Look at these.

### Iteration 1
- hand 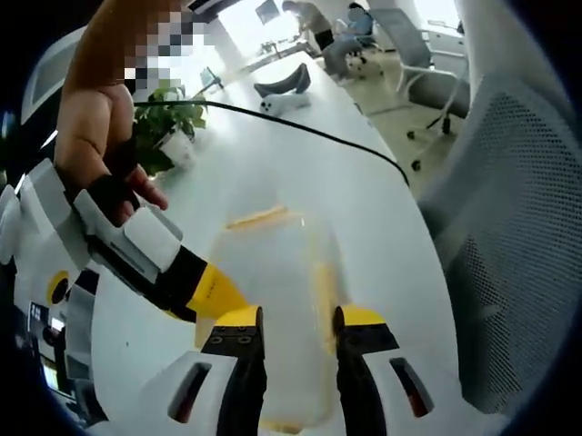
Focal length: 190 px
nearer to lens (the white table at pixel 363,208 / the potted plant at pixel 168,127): the white table
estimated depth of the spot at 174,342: 21.7 centimeters
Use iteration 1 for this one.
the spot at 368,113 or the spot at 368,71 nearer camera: the spot at 368,113

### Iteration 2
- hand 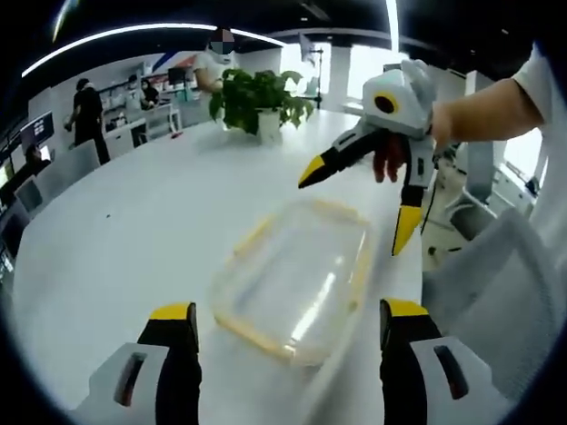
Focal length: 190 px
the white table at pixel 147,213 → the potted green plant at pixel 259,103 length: 48.2 centimeters
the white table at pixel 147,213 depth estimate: 32.4 centimeters
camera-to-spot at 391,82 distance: 13.3 centimeters
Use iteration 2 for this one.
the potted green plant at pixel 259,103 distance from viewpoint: 56.7 centimeters
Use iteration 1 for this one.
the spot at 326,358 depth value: 15.0 centimeters

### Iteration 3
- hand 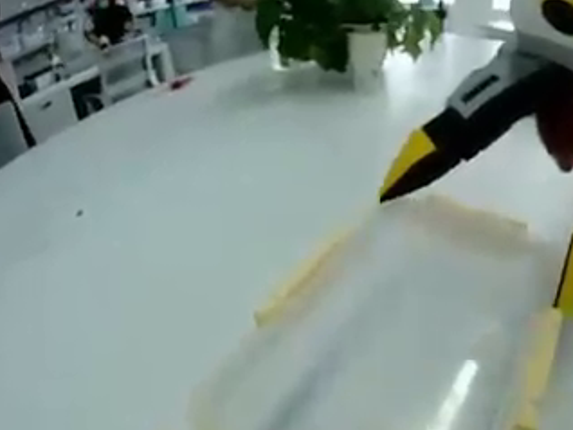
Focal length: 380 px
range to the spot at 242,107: 69.7 centimeters
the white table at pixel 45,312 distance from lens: 29.1 centimeters
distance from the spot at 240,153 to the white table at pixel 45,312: 30.5 centimeters
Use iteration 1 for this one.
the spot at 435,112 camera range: 121.6 centimeters
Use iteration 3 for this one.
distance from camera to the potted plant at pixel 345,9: 63.3 centimeters
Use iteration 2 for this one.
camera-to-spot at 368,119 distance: 19.9 centimeters
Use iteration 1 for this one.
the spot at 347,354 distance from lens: 6.3 centimeters
